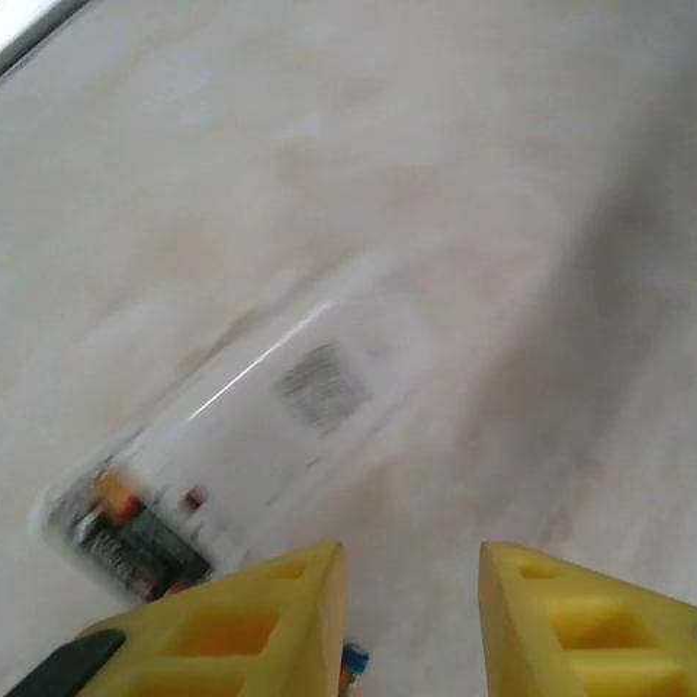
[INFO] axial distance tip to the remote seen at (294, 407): 8 cm
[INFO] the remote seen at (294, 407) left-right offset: left 4 cm
